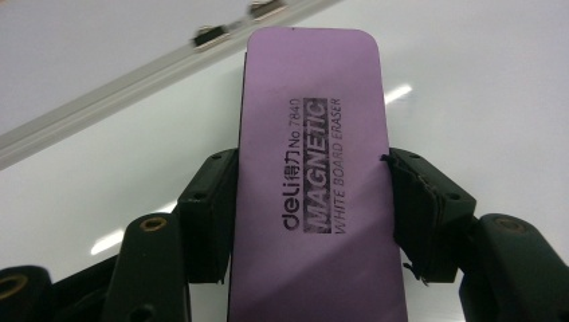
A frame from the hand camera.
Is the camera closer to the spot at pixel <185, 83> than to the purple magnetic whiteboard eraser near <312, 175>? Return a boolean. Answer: False
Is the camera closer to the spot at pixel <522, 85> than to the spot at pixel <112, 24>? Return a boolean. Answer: True
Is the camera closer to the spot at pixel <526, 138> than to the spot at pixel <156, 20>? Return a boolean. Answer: True
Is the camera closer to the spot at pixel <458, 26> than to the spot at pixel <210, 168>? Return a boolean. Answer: False
